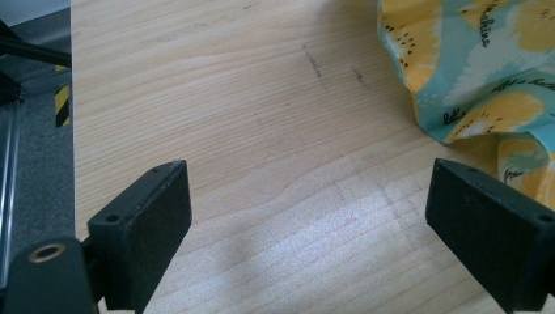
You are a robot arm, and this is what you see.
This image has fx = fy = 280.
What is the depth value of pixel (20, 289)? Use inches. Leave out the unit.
1.9
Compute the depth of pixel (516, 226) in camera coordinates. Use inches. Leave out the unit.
2.5
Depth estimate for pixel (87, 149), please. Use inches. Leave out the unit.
6.3
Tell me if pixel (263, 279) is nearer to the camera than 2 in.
no
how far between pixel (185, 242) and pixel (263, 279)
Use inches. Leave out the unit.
1.6
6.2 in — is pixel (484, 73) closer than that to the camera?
yes
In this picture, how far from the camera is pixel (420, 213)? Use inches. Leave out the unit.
4.9
